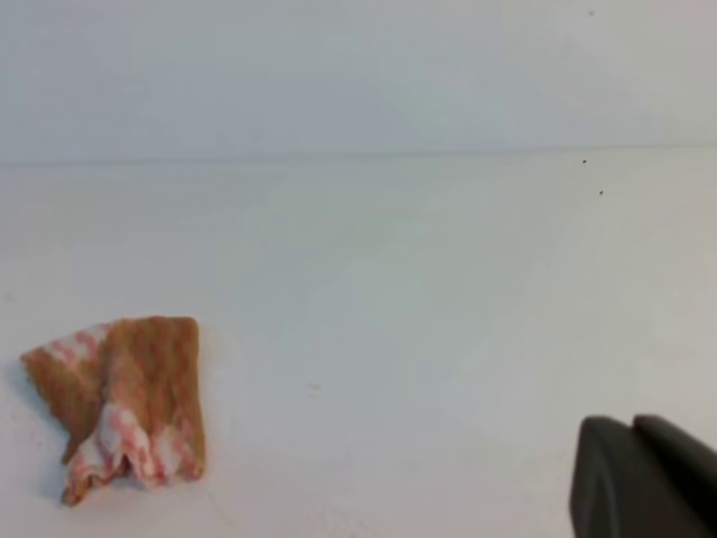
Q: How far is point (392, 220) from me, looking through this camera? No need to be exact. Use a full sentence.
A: Point (392, 220) lies at roughly 0.50 m from the camera.
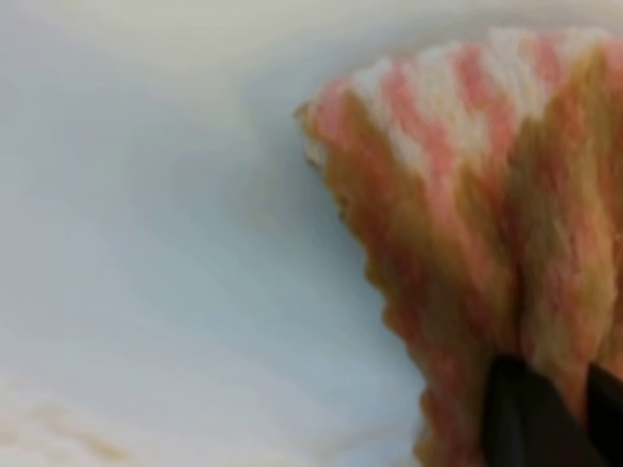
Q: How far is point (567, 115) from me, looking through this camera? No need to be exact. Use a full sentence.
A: Point (567, 115) lies at roughly 0.10 m from the camera.
